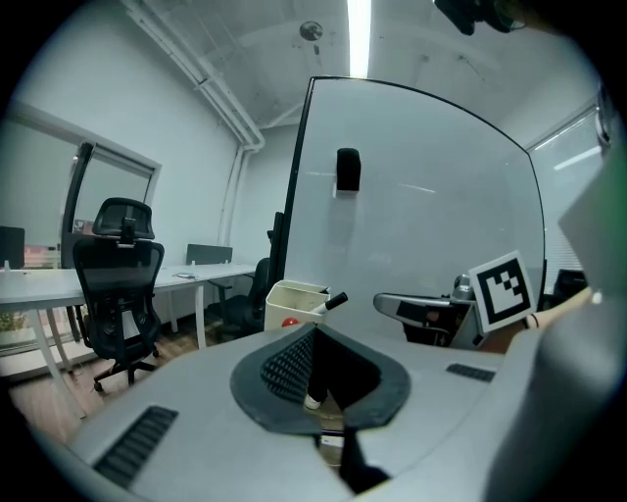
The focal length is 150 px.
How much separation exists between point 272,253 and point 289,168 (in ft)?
7.181

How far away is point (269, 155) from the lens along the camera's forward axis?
2.184 metres

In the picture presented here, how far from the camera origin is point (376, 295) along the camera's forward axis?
198 mm

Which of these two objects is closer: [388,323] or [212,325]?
[388,323]

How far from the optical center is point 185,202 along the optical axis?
1413 millimetres

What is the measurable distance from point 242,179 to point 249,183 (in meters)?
0.146

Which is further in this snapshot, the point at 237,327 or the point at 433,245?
the point at 237,327

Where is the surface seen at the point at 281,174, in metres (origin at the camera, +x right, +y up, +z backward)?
(-0.481, 1.201, -2.130)

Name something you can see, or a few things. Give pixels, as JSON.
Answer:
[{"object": "long light", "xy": [358, 29]}]

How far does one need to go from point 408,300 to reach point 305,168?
1.213ft

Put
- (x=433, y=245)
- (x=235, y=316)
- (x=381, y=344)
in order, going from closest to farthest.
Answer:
(x=381, y=344) < (x=433, y=245) < (x=235, y=316)

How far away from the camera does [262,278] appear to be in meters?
1.169

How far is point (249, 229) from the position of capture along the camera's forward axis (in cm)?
220.9

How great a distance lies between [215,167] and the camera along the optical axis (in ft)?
5.665

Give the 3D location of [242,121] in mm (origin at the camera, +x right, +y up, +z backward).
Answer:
(-1028, 1911, -1637)

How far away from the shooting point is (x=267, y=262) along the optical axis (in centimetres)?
114.7

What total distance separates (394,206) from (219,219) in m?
2.349

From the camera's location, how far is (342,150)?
0.312 meters
